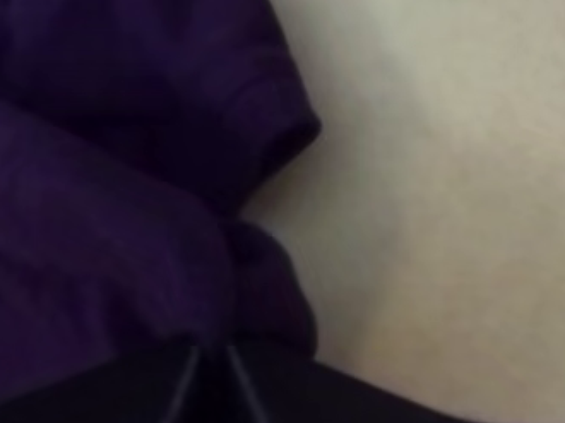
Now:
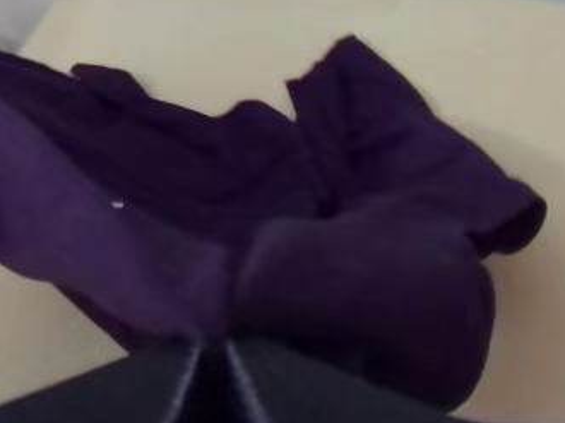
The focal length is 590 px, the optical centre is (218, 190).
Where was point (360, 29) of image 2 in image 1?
out of view
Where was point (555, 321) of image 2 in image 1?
[377, 206]
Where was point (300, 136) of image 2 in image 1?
out of view
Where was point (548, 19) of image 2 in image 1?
out of view
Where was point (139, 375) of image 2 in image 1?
on the gripper
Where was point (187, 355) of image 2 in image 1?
on the gripper
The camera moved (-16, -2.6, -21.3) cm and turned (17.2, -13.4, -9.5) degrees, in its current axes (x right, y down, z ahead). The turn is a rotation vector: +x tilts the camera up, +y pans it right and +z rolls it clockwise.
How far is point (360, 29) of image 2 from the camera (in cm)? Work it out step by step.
In image 1: out of view, so can't triangulate
Depth by eye ≈ 61.2 cm
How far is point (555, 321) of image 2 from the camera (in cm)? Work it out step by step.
In image 1: (377, 206)
Lens distortion: too large to triangulate
Depth by eye ≈ 37.0 cm
